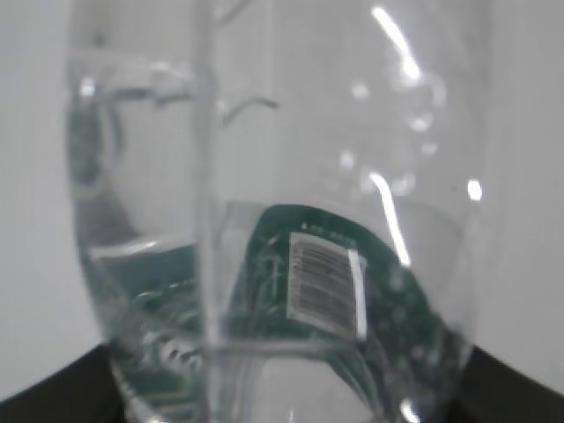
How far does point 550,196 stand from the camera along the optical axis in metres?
0.28

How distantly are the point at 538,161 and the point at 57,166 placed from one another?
1.110 feet

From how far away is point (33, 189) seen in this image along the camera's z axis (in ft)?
1.00

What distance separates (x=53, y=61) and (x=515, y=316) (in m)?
0.37

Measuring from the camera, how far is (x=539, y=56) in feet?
0.96

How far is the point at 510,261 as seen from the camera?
0.957ft

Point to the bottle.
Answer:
[283, 159]

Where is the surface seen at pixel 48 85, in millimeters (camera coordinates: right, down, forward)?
(-170, -79, 315)

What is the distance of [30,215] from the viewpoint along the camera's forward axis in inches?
11.89

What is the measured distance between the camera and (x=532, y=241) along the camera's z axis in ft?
0.94

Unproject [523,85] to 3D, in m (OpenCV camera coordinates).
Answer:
(0.162, -0.074, 0.295)

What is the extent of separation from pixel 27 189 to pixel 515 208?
0.33m

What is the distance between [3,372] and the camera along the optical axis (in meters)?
0.29

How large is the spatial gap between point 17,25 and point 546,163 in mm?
359

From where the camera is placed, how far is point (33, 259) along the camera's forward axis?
30.7cm
